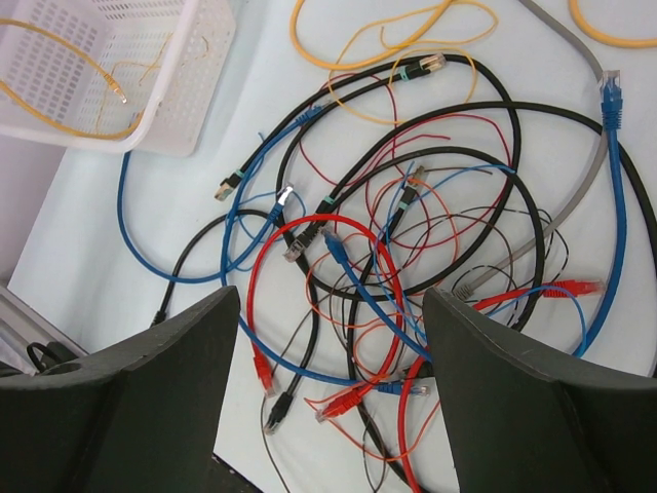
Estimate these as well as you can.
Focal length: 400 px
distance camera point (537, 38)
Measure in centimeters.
Around 36.1 cm.
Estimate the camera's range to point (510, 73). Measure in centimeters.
Around 36.5 cm.
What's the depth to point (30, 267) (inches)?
Around 23.9 in.
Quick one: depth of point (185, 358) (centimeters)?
Around 9.6 cm.
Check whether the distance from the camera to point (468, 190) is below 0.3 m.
No.
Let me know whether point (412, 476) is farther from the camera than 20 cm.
Yes.
